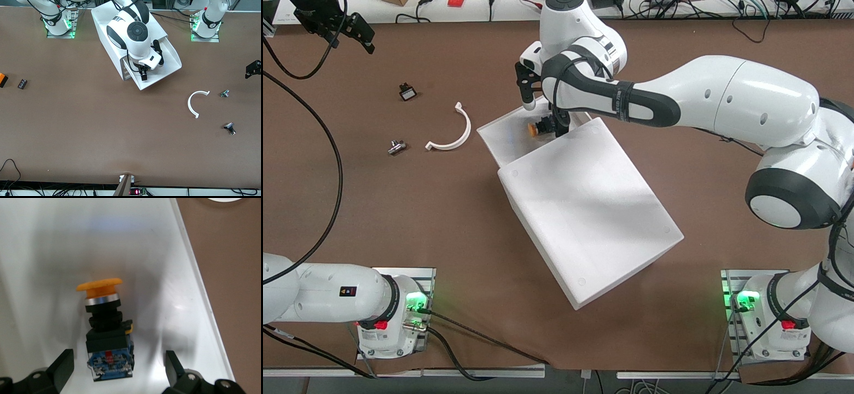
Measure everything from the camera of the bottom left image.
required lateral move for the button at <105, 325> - Left
